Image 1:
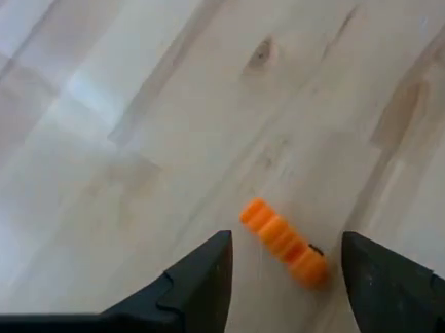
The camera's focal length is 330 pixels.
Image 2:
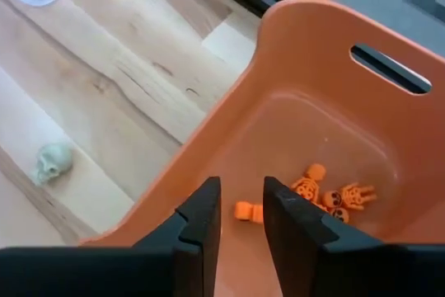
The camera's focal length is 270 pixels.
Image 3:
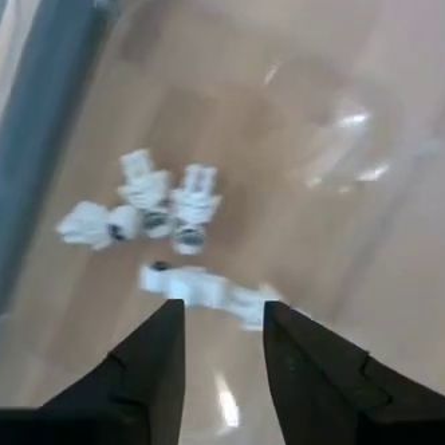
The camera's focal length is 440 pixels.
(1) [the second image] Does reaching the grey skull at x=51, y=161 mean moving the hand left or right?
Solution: Pretty sure it's left.
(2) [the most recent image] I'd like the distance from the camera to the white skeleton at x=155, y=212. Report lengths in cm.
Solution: Roughly 17.0 cm.
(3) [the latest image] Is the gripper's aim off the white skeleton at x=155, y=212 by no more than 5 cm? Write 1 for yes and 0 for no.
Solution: 1
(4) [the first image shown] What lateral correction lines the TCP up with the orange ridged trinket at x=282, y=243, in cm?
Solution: 0.2 cm to the left to line up with the orange ridged trinket at x=282, y=243.
